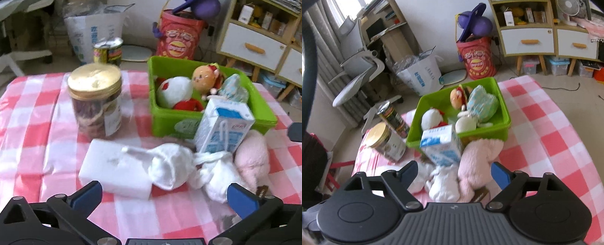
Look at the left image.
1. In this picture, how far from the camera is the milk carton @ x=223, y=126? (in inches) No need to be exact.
10 inches.
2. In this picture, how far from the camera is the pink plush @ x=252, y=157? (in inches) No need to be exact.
10 inches.
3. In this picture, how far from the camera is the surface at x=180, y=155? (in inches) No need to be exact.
10 inches.
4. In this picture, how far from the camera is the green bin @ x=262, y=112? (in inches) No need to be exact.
15 inches.
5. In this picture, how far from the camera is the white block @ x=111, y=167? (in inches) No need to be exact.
10 inches.
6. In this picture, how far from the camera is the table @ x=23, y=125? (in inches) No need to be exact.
13 inches.
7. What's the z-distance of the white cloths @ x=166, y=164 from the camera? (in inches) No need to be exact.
9 inches.
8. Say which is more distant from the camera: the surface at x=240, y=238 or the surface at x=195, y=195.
The surface at x=195, y=195.
